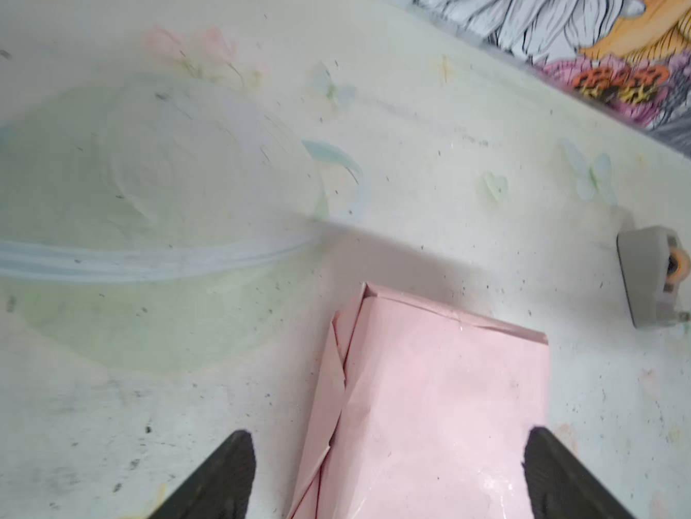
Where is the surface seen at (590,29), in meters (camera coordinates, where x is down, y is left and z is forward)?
(-0.279, -0.318, 0.406)

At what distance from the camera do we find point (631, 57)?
43.6 cm

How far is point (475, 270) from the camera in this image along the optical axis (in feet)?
1.071

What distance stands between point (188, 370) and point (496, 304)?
263 millimetres

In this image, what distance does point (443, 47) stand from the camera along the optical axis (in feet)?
1.260

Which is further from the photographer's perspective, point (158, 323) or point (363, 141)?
point (363, 141)

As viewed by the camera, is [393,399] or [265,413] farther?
[265,413]

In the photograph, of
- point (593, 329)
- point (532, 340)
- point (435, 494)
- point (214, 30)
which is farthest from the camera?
point (593, 329)

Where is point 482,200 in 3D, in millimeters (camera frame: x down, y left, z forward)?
(-59, -147, 353)

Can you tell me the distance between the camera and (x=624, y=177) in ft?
1.522

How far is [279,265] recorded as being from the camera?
0.873 ft

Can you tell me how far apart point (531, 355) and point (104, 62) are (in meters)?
0.344

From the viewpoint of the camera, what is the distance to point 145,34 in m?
0.272

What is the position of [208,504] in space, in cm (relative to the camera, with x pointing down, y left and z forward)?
(4.8, 2.8, 7.8)

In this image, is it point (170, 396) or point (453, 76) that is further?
point (453, 76)

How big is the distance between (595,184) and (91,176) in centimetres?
53.7

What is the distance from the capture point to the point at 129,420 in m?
0.218

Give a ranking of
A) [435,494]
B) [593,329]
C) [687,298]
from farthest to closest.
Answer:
[687,298], [593,329], [435,494]

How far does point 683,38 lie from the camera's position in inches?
15.72

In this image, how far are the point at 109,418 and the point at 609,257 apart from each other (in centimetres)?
51.4

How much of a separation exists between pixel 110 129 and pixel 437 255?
0.258 meters

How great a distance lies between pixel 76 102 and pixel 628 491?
574 mm

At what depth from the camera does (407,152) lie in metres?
0.332
